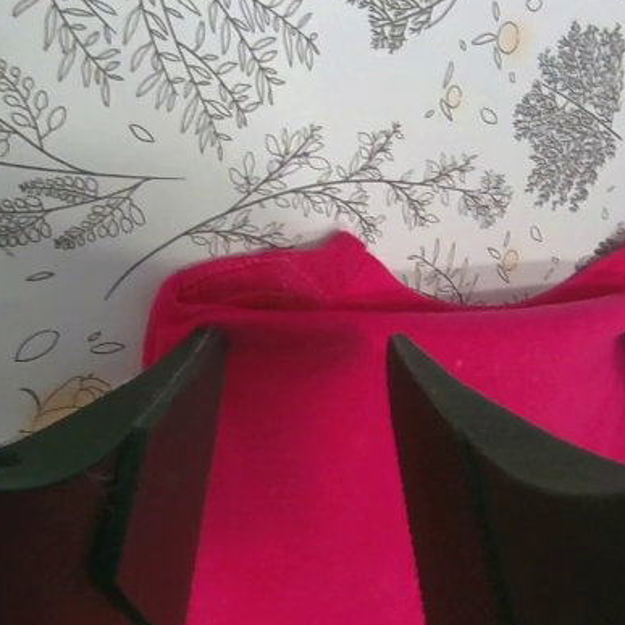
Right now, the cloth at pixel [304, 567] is 6.8 cm from the gripper tips.
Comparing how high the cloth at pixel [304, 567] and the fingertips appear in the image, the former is lower.
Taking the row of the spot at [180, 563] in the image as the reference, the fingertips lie above it.
